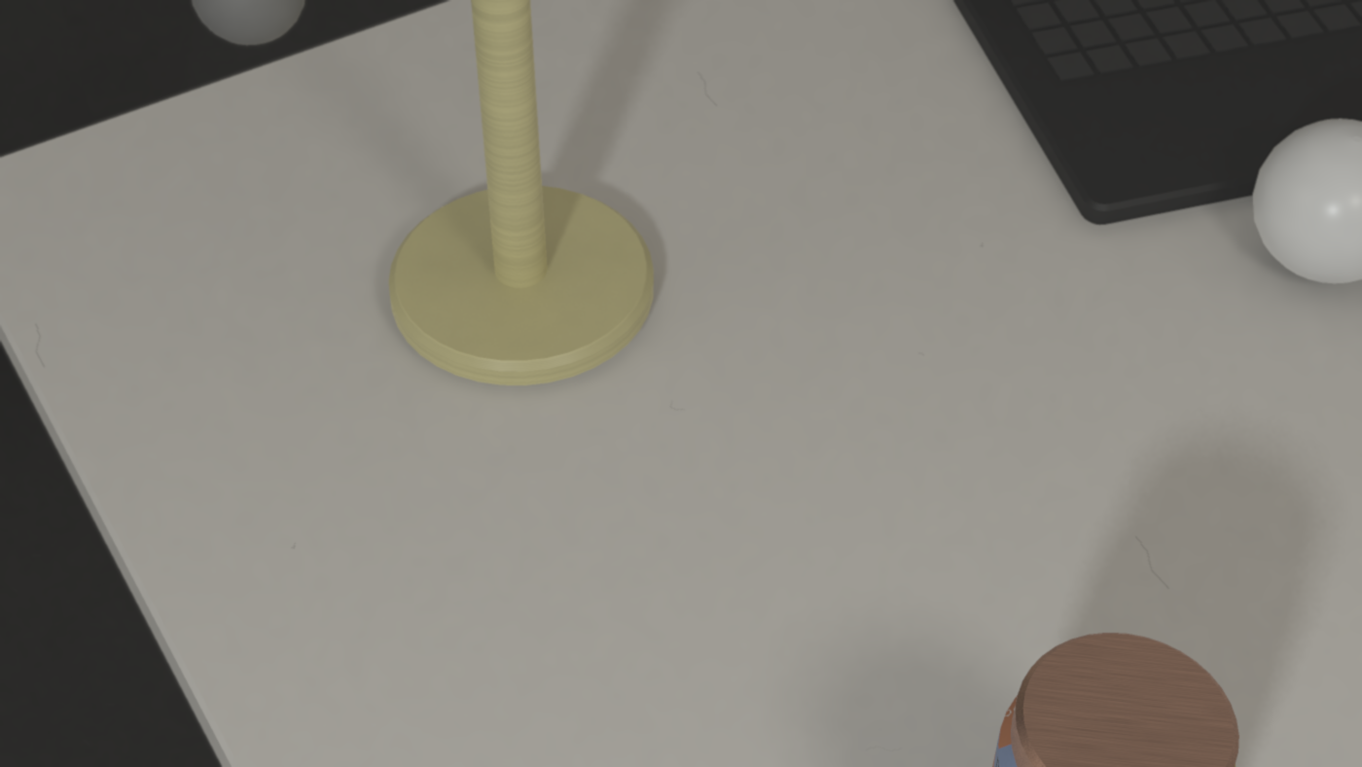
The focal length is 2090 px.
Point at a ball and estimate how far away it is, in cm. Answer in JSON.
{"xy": [1314, 201], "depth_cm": 82.4}
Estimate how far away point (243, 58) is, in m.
2.085
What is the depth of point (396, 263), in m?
0.854
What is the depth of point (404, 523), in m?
0.780
